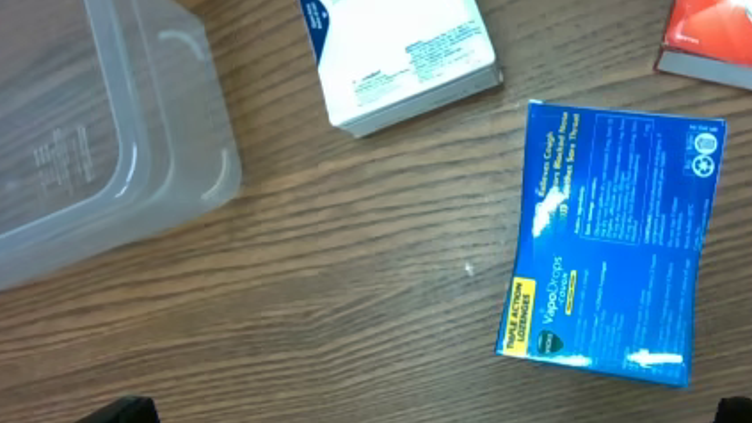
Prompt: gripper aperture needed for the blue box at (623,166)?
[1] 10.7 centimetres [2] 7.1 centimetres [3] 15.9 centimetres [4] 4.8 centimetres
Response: 2

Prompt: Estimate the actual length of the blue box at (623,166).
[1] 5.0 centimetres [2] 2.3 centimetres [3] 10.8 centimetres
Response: 3

